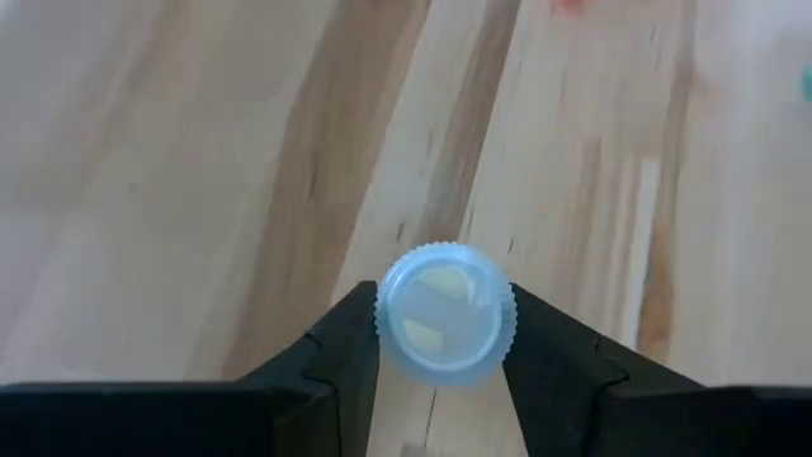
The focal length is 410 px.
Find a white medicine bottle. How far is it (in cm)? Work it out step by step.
Location: (444, 315)
Opposite edges: (445, 241), (445, 385)
Size in pixels = 385 − 241 = 144 px
Actual size ≈ 3.2 cm
Depth = focal length × actual size ÷ size in pixels = 410 × 3.2 ÷ 144 = 9.1 cm
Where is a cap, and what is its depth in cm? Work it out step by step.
Location: (382, 319)
Opposite edges: (445, 243), (445, 385)
Size in pixels = 385 − 243 = 142 px
Actual size ≈ 3.1 cm
Depth = focal length × actual size ÷ size in pixels = 410 × 3.1 ÷ 142 = 9.0 cm
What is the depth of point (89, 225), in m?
0.160
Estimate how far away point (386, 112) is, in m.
0.188
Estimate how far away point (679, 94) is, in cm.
21.2
